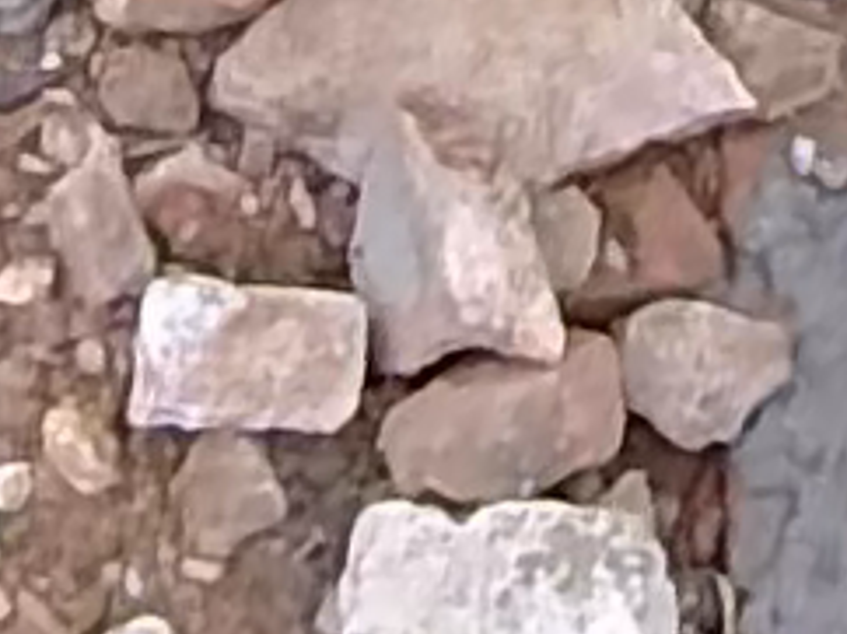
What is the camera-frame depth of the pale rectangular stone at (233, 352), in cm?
67.0
